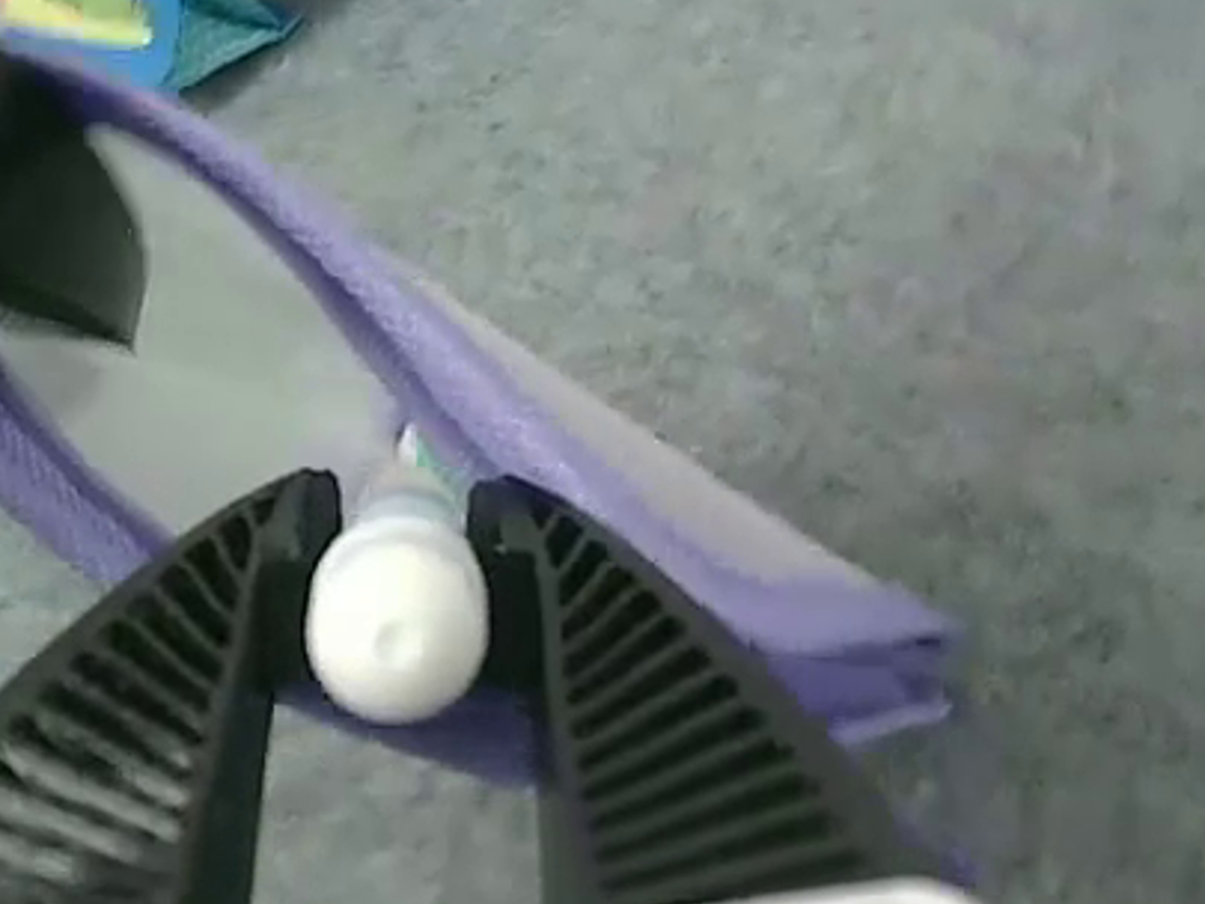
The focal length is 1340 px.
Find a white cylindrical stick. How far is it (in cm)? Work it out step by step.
Position in the image: (400, 617)
Opposite edges: (336, 542), (490, 633)
Apparent size = sqrt((490 - 336)^2 + (633 - 542)^2) = 179 px
Actual size ≈ 1.5 cm
Distance = focal length * actual size / apparent size = 1340 * 1.5 / 179 = 11.2 cm
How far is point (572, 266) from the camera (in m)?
0.412
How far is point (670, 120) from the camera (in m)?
0.450
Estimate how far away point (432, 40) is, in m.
0.531
